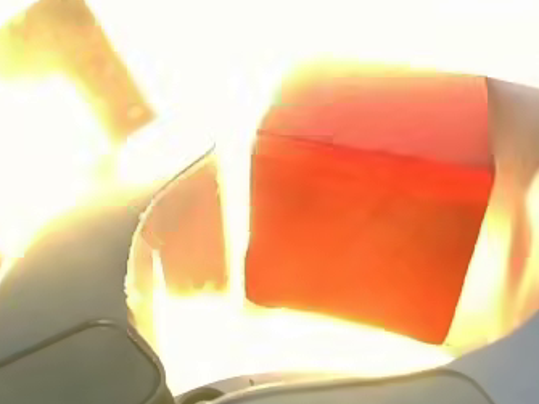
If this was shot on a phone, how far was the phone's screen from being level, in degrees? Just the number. 36
